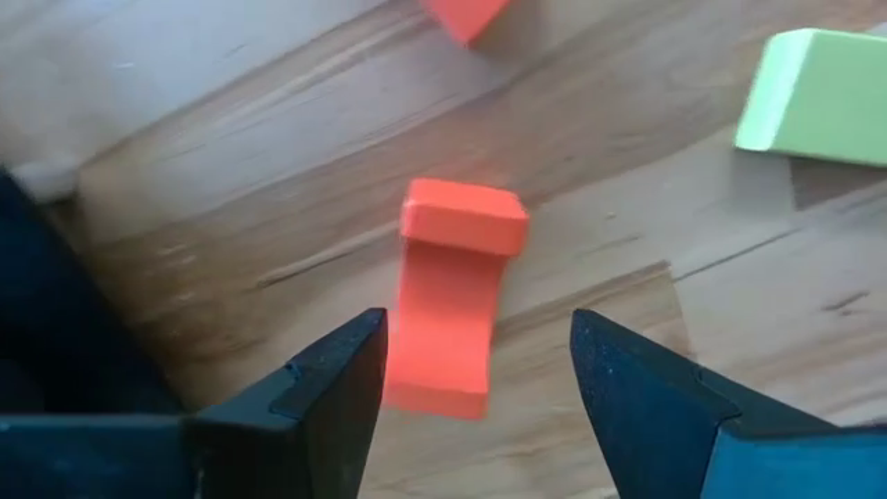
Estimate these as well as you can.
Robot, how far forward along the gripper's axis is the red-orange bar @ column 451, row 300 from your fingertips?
0.8 in
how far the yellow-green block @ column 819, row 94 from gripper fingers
4.0 in
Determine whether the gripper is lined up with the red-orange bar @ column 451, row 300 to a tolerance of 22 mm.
yes
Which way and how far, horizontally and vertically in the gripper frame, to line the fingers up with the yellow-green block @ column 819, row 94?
3.3 in to the right, then 2.2 in up
